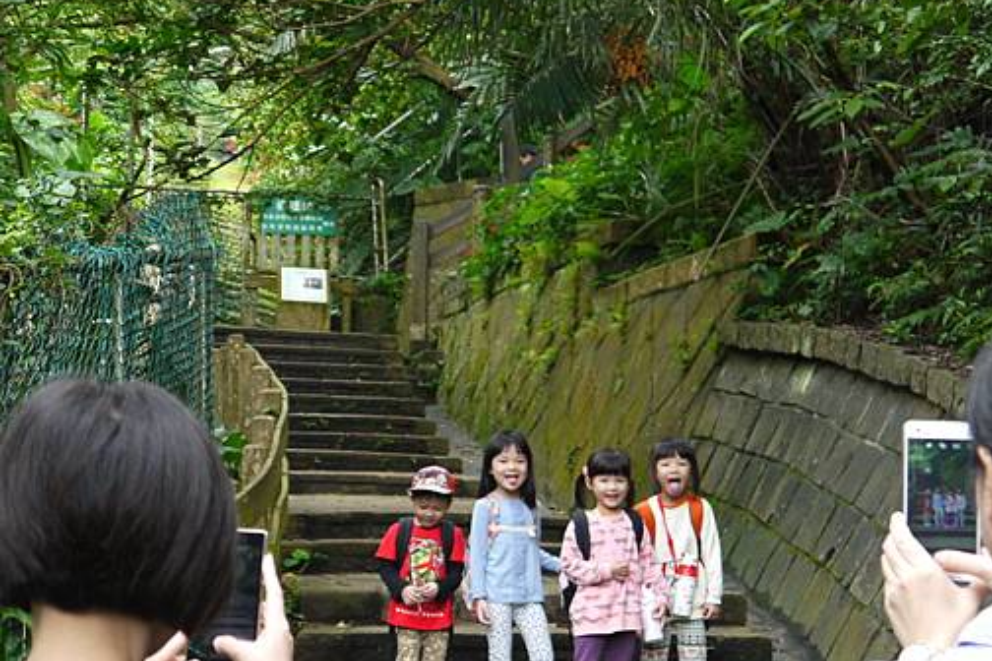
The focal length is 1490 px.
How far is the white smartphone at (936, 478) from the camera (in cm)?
238.5
